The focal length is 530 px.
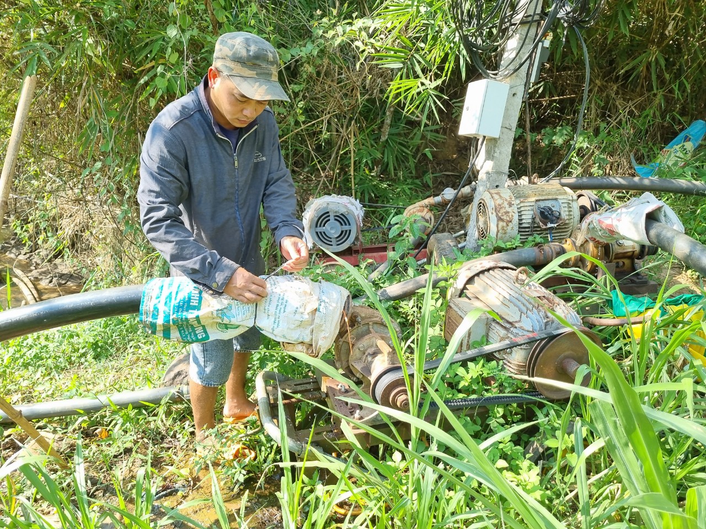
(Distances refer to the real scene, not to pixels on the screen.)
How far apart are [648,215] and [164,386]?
8.74ft

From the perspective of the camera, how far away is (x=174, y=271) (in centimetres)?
240

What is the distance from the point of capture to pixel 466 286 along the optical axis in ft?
8.20

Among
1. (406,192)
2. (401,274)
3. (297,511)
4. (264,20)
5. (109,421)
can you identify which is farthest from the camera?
(406,192)

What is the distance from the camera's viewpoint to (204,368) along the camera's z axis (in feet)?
7.82

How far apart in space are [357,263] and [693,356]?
7.51 feet

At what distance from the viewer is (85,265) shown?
548 cm

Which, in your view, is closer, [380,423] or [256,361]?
[380,423]

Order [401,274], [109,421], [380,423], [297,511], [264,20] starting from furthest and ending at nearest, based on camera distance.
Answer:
1. [264,20]
2. [401,274]
3. [109,421]
4. [380,423]
5. [297,511]

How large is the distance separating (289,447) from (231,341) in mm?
638

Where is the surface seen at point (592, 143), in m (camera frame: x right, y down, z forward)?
(2.50, -1.26, 5.48)

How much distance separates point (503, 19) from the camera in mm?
3516

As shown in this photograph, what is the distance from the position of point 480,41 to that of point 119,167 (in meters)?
3.18

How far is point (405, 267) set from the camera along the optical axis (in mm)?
3752

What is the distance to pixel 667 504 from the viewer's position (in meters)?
0.94

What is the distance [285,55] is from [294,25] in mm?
724

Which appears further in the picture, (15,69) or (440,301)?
(15,69)

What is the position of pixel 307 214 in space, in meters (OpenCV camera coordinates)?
(-0.34, -0.37, 3.95)

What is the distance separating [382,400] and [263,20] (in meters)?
3.64

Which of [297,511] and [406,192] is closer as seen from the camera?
[297,511]

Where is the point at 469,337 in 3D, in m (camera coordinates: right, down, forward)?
(0.52, 0.33, 2.36)

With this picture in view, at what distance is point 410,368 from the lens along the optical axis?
7.02 feet

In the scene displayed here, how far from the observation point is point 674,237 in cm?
229
